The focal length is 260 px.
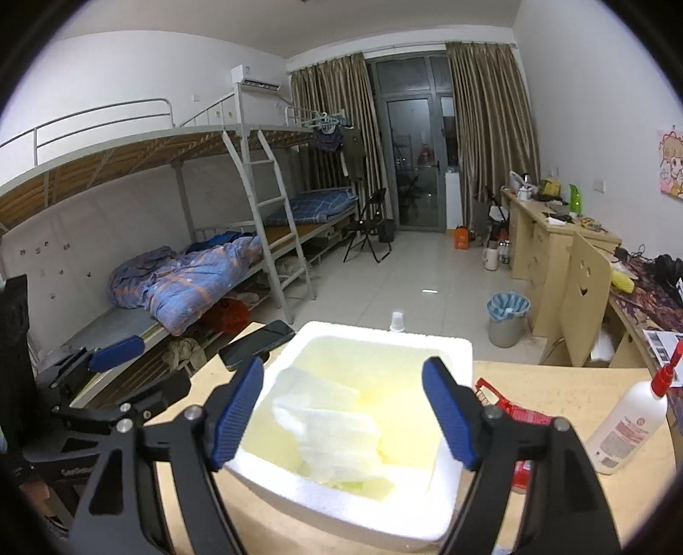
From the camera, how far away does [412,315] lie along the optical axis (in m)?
1.835

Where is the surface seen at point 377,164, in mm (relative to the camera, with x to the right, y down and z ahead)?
(472, -1710, 3232)

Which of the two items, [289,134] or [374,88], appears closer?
[289,134]

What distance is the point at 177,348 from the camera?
141.3cm

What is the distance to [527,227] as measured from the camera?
1754 millimetres

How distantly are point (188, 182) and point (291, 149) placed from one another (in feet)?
6.056

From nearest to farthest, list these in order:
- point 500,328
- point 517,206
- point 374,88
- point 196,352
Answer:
point 500,328
point 196,352
point 517,206
point 374,88

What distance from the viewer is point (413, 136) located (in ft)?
9.914

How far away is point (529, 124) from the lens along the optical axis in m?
2.066

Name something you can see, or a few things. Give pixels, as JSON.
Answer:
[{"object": "foam box", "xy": [384, 519]}, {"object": "white cloth", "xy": [329, 431]}]

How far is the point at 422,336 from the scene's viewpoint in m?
0.238

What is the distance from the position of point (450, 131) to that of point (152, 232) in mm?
3608

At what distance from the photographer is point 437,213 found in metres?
3.393

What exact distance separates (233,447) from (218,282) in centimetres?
143.0

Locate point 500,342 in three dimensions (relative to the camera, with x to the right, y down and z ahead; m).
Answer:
(0.960, 0.313, 1.364)

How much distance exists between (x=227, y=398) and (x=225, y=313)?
5.957 ft

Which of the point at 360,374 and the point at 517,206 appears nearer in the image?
the point at 360,374

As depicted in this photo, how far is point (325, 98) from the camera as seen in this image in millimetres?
3020
